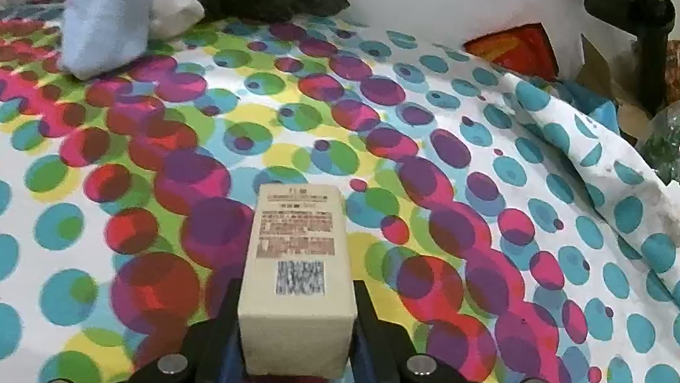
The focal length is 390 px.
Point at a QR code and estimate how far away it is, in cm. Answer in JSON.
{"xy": [296, 275], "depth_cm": 10.2}
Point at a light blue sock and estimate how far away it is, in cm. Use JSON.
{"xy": [107, 12], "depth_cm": 19.3}
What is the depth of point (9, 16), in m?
0.263
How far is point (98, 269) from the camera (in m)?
0.135
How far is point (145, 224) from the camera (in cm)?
15.2
